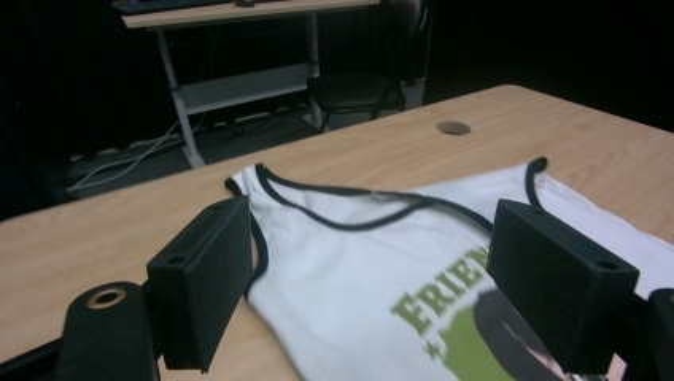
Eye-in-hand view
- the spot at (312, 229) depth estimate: 31.5 cm.
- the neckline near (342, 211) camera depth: 33.9 cm.
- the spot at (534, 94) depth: 61.6 cm.
